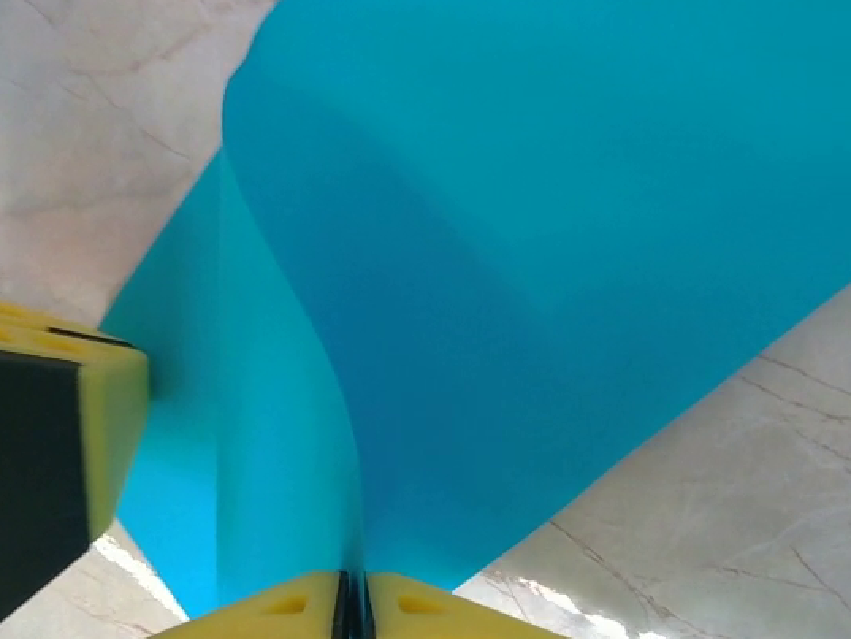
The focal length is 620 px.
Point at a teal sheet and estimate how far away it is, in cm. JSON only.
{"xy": [496, 222], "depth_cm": 10.6}
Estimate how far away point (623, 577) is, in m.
0.106
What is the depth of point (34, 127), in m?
0.152
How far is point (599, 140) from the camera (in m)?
0.098
